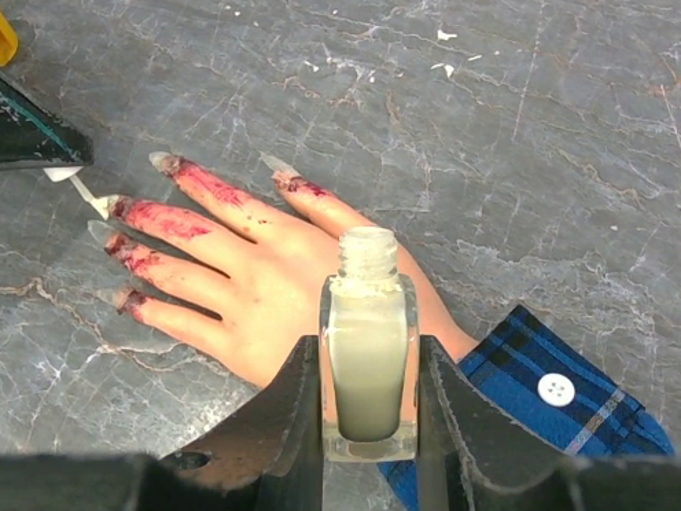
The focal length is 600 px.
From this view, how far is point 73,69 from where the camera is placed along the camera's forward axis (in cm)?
33.2

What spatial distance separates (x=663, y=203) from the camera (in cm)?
28.4

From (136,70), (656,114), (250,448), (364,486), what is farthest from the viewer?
(136,70)

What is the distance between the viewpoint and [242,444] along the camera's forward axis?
0.323 feet

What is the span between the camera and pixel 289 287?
230mm

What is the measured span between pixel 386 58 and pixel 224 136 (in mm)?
99

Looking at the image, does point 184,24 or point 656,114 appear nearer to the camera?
point 656,114

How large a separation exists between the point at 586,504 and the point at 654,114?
0.322 metres

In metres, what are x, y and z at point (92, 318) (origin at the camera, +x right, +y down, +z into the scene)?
(-0.110, 0.028, 0.270)

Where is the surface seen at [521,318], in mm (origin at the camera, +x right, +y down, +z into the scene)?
(67, 23, 215)

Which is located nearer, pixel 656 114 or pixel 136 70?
pixel 656 114

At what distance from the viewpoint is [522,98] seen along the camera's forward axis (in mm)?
314

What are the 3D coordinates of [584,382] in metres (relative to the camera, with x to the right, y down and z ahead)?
(0.085, 0.044, 0.200)

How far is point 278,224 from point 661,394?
17.9cm

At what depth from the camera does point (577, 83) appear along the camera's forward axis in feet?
1.042

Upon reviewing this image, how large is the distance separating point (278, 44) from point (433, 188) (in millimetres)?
123

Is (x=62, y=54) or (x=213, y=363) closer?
(x=213, y=363)

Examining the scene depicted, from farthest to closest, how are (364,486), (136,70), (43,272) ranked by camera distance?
(136,70) → (43,272) → (364,486)

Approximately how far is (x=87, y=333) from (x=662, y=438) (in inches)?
9.25

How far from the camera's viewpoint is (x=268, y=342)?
0.744ft

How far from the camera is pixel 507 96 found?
0.315 m

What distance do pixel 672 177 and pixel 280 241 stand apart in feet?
0.656

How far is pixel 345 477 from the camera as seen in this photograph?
9.28 inches
